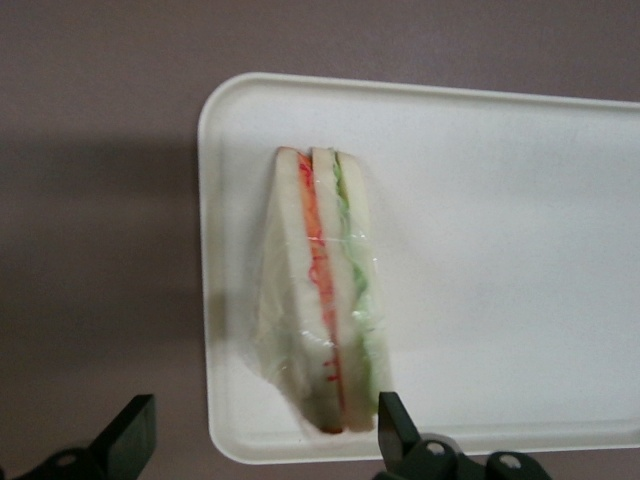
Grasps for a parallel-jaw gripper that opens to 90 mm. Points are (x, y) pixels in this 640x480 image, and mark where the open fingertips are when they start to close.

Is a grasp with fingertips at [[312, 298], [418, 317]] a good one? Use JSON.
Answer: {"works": false, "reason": "finger_hits_object"}

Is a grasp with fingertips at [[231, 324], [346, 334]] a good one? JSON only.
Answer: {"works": false, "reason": "finger_hits_object"}

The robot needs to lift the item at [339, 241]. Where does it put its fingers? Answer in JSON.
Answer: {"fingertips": [[254, 304], [411, 321]]}

